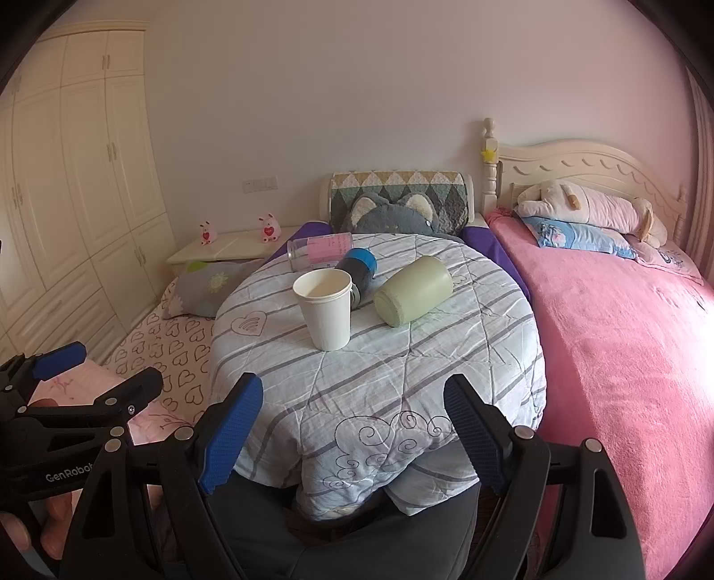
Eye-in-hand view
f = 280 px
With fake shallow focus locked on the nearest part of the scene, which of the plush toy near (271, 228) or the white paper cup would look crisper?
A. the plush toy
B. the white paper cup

B

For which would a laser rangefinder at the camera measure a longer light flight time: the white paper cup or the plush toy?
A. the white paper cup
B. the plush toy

B

